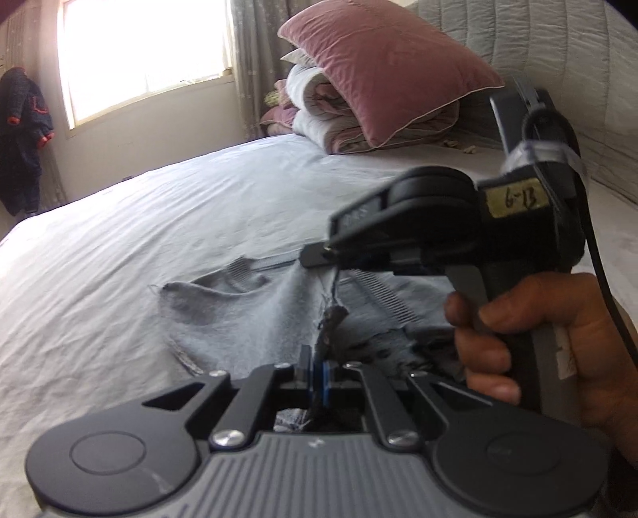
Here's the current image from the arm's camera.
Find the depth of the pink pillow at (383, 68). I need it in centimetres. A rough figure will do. It's about 54 centimetres away.
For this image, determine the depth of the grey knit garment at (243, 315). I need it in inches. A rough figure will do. It's 9 inches away.
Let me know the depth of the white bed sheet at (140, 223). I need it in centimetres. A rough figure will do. About 51 centimetres.
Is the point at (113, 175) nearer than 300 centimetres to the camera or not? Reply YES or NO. YES
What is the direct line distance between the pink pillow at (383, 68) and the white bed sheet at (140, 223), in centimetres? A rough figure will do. They're about 63 centimetres apart.
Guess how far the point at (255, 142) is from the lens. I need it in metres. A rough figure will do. I'd say 1.15 metres.
